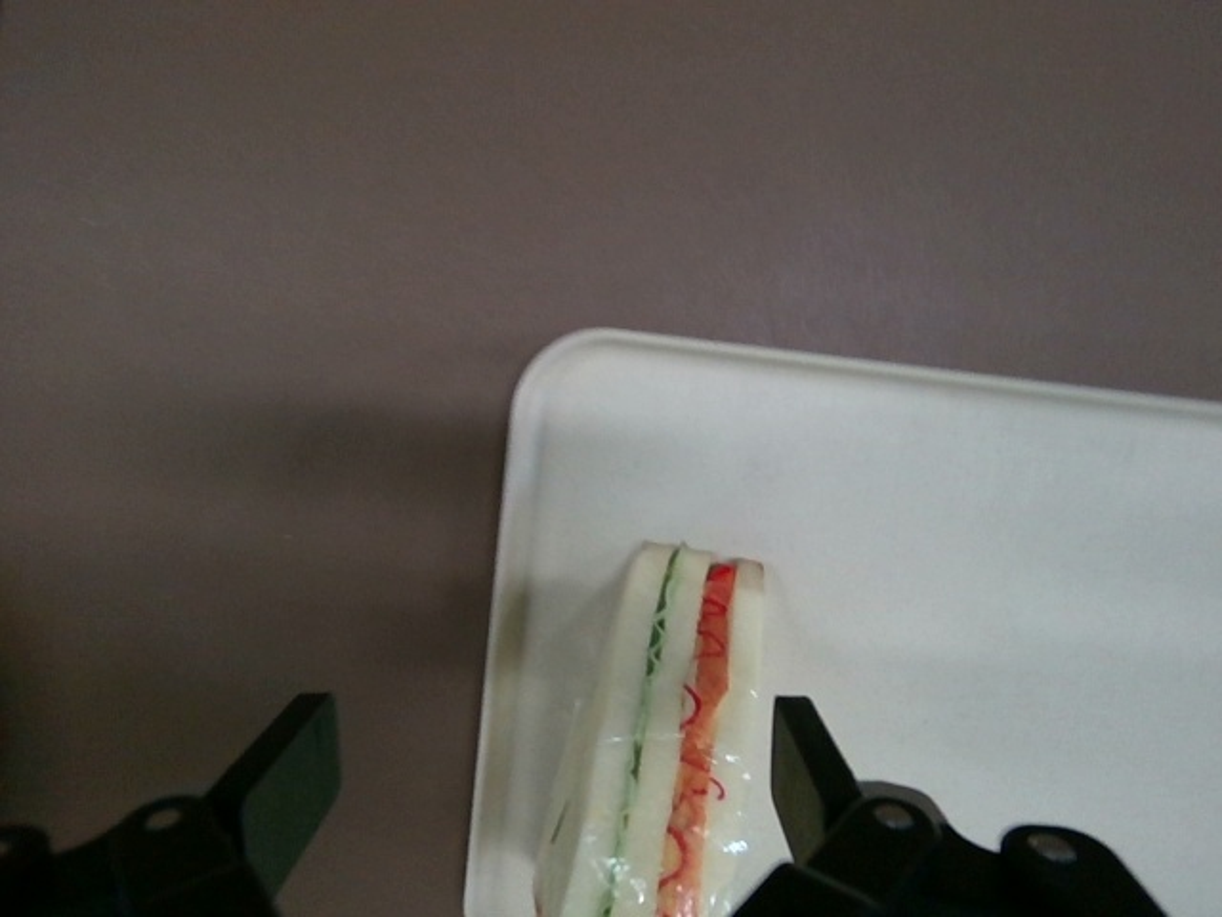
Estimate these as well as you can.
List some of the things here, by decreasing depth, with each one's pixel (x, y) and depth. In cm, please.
- white tray: [999, 600]; 28.8 cm
- wrapped sandwich: [644, 816]; 22.4 cm

